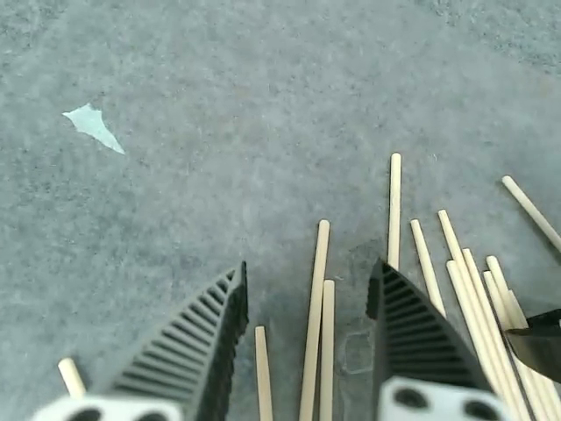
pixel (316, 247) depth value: 18.4 centimeters.
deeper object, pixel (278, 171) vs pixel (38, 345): Pixel (278, 171).
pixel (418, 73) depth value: 22.0 centimeters.
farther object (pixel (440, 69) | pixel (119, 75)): Pixel (440, 69).
